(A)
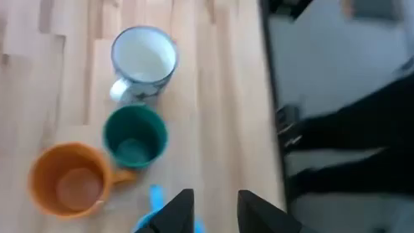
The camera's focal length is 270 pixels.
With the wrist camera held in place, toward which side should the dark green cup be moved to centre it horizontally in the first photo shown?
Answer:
right
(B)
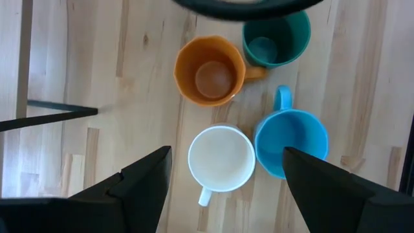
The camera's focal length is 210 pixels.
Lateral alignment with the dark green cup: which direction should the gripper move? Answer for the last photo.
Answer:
right
